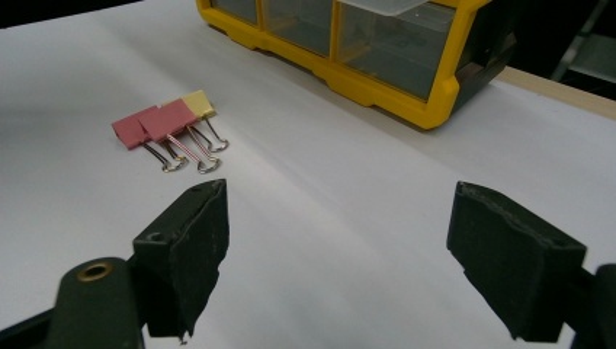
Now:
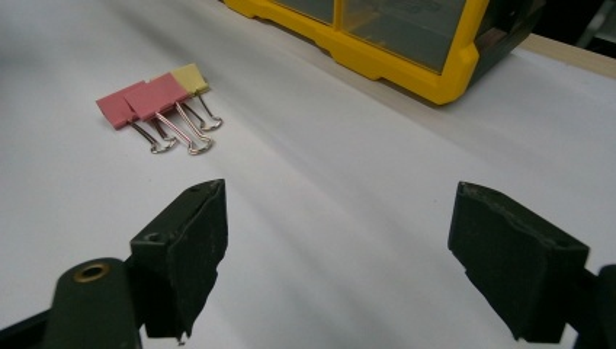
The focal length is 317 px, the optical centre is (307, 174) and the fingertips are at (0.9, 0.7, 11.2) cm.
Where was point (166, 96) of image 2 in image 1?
[177, 119]
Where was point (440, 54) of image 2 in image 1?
[426, 84]
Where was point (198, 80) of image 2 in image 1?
[206, 105]
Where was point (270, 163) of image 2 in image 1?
[273, 180]
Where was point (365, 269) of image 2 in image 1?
[362, 276]
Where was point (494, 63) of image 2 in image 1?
[474, 93]
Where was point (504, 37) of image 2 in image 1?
[481, 70]
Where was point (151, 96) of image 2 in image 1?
[163, 119]
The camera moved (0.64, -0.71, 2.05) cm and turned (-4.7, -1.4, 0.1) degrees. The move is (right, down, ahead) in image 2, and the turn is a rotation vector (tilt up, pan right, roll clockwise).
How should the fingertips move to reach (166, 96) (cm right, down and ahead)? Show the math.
In image 1: (177, 119)
Lens distortion: small
Corrected for the turn = (177, 119) rotated by (4.7, 1.4, -0.1) degrees = (184, 93)
Shift in x = 184 - 166 = 18 px
Pixels from centre = 184 - 307 = -123 px
Depth = (focal length × move right - pixels from centre × move ahead) / shift = (317 × 0.64 - (-123) × 2.05) / 18 = (202.88 - (-252.15)) / 18 = 455.03 / 18 = 25.3 cm
Right of the camera ≈ -11.4 cm
Down from the camera ≈ -6.3 cm
From the fingertips = (right, down, depth) - fingertips = (-11.4, -6.3, 25.3) - (0.9, 0.7, 11.2) = (-12.3, -7.0, 14.1) cm
If I closed now, would that point be between the fingertips? no
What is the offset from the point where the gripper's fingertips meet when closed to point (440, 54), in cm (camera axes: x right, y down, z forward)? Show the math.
In image 1: (426, 84)
Lens distortion: small
Corrected for the turn = (426, 84) rotated by (4.7, 1.4, -0.1) degrees = (438, 54)
Shift in x = 438 - 440 = -2 px, too small to triangulate
Depth ≈ 25.0 cm
Right of the camera = (x - centre x) × depth / focal length = (440 - 307) × 25.0 / 317 = 10.5 cm
Down from the camera = (y - centre y) × depth / focal length = (54 - 174) × 25.0 / 317 = -9.5 cm
From the fingertips = (right, down, depth) - fingertips = (10.5, -9.5, 25.0) - (0.9, 0.7, 11.2) = (9.6, -10.2, 13.8) cm
If I closed now, would that point be between the fingertips? no
